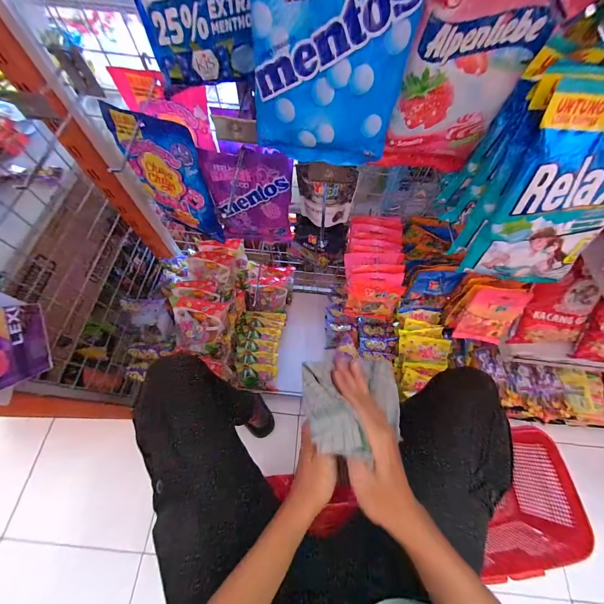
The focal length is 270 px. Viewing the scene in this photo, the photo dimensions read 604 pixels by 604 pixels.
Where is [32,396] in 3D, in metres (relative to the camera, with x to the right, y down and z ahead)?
(-0.525, 0.183, 0.534)

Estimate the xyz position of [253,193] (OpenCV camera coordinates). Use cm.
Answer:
(-8.1, -18.1, 45.8)

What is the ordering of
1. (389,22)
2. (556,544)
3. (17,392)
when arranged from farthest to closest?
(556,544), (17,392), (389,22)

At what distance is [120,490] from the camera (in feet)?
3.395

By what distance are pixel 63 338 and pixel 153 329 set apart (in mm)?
195

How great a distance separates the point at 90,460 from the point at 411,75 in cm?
135.3

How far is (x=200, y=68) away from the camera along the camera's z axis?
0.310 m

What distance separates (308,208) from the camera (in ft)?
1.769

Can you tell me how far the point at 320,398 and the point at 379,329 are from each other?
616mm

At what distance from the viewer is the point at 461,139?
0.320m

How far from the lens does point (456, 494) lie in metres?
0.471

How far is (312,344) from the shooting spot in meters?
0.957

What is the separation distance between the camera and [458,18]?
9.21 inches

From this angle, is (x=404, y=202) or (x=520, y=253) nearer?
(x=520, y=253)

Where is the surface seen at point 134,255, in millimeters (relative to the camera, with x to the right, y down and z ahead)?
(-488, -136, 802)

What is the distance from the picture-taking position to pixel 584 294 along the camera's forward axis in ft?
1.785

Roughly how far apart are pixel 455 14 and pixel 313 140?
15.0cm

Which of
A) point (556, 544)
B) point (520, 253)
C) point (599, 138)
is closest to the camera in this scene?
point (599, 138)

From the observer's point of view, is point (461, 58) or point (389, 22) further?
point (461, 58)

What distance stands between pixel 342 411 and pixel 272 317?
1.976ft

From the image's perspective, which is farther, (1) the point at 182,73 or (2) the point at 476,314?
(2) the point at 476,314

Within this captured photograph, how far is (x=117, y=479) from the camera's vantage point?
103.4 centimetres

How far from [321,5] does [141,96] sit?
0.335m
